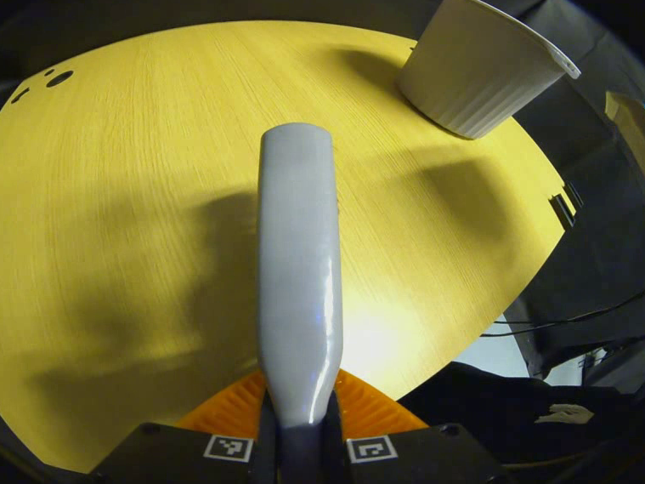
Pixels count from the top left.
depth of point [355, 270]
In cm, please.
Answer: 22.0 cm
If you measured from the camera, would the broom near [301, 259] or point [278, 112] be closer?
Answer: the broom near [301, 259]
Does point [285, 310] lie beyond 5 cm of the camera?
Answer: yes
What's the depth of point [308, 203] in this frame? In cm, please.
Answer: 10.9 cm
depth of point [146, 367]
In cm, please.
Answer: 14.7 cm
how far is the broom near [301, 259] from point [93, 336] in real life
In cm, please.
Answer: 18.4 cm
